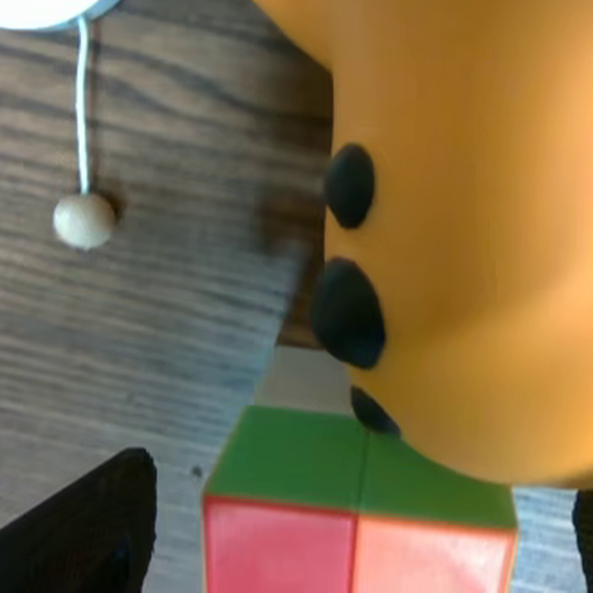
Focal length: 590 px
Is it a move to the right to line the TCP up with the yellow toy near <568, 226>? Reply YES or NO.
YES

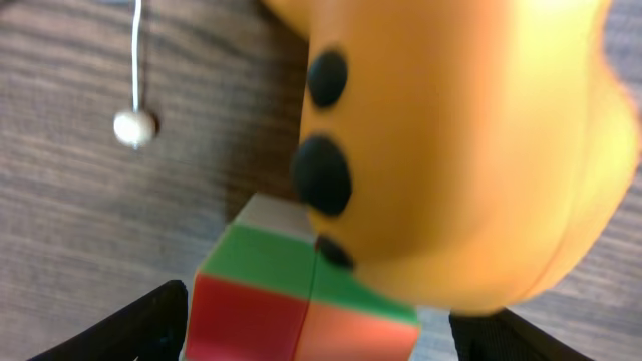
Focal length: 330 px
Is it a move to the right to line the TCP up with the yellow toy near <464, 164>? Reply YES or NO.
YES

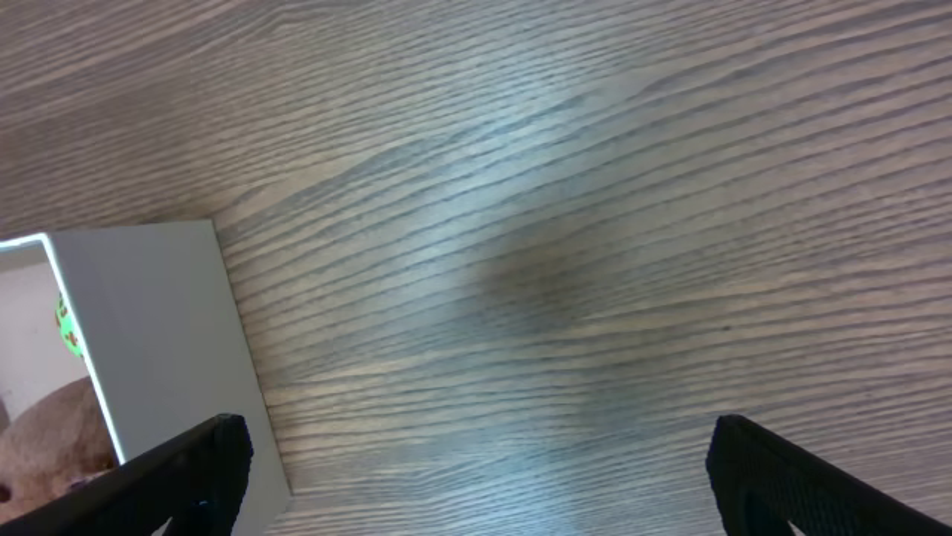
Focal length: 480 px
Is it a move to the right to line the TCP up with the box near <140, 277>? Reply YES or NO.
NO

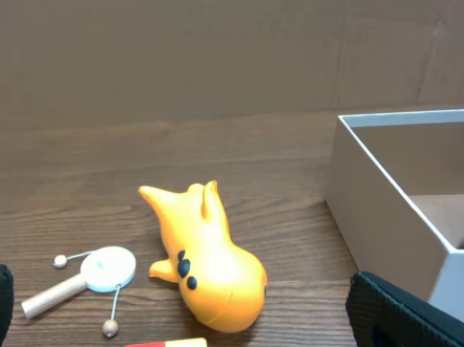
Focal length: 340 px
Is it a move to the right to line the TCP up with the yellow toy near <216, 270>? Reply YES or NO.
YES

